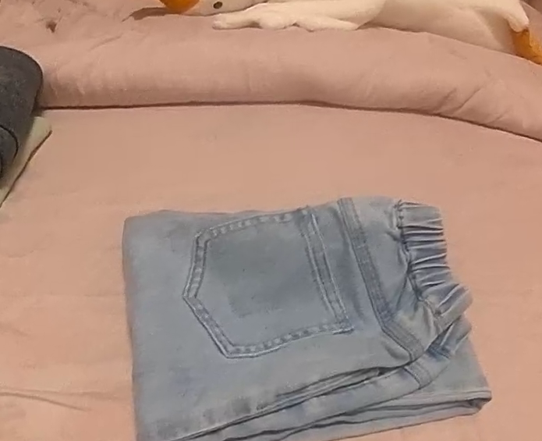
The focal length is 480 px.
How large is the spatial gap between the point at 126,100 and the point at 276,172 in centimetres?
23.1

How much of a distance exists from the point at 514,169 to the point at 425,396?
1.253ft

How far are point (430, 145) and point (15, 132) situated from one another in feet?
1.504

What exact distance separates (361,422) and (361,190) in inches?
9.80

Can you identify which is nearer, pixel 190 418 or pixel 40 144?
pixel 190 418

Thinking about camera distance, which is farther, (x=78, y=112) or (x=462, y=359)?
(x=78, y=112)

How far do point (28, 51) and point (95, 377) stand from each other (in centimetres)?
46.4

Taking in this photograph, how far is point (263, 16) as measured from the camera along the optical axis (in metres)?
0.658

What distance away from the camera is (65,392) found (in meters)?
0.265

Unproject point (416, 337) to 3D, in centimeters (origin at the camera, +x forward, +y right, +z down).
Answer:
(30.3, 9.8, 7.5)

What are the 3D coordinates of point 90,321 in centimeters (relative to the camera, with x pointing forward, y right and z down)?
(31.2, -12.7, 6.8)

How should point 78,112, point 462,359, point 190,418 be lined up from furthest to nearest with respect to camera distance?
1. point 78,112
2. point 462,359
3. point 190,418

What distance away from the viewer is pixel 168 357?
0.276 meters

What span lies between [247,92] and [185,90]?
75 mm

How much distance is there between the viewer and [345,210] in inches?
12.90

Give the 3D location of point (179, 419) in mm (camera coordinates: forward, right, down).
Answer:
(244, -51, 109)

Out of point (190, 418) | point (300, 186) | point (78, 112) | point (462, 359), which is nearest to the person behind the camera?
point (190, 418)

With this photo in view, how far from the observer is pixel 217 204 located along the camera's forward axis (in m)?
0.424

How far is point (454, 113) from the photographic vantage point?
0.613m

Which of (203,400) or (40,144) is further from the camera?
(40,144)

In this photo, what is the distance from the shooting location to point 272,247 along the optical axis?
13.67 inches

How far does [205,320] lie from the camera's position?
300mm

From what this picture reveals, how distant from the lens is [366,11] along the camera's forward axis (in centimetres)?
69.1
